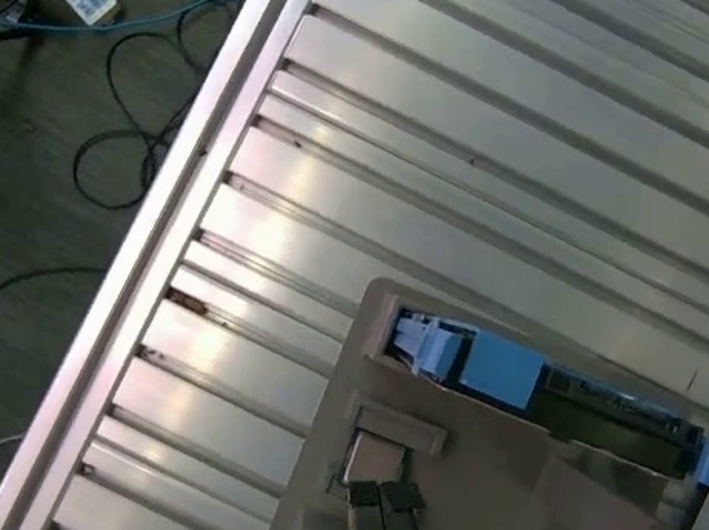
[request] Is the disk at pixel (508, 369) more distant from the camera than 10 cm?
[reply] Yes.
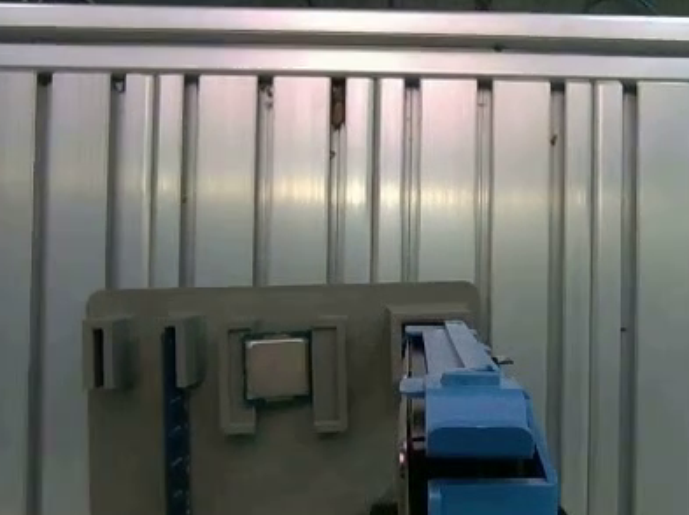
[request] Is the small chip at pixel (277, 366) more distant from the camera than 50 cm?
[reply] No.
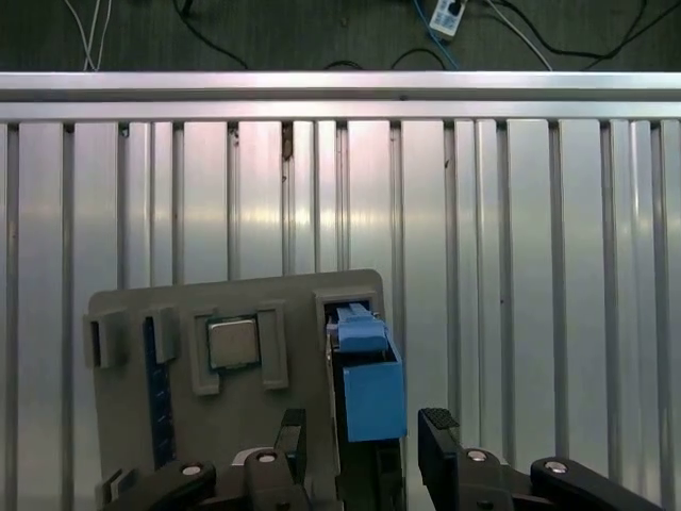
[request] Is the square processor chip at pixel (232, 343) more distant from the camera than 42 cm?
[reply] No.
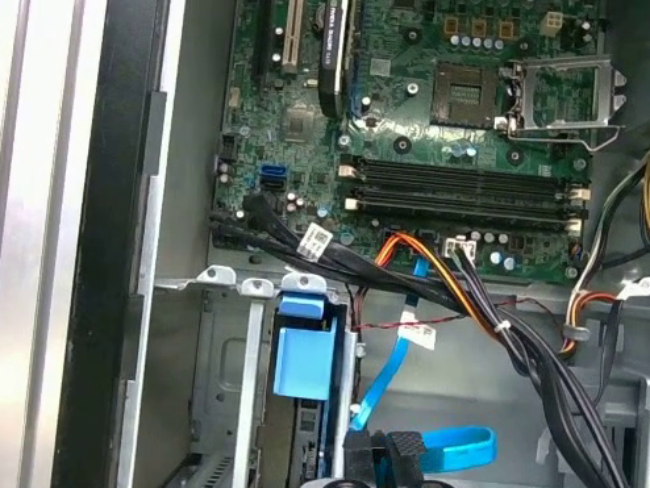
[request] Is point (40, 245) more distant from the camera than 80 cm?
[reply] No.
